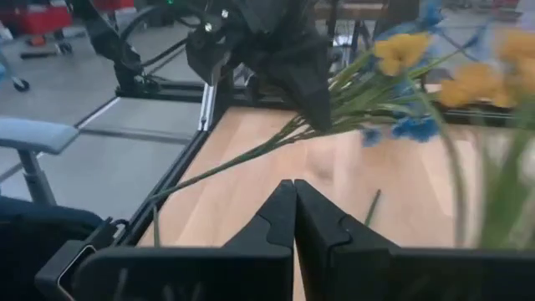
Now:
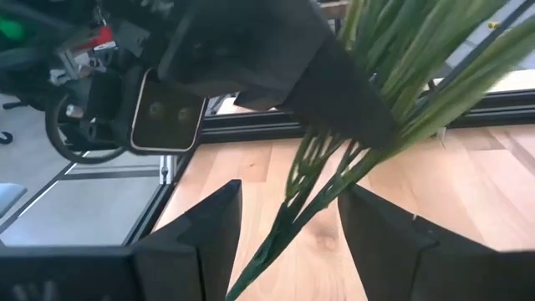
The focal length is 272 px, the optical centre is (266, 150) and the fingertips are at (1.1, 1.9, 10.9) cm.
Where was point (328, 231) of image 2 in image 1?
[326, 174]
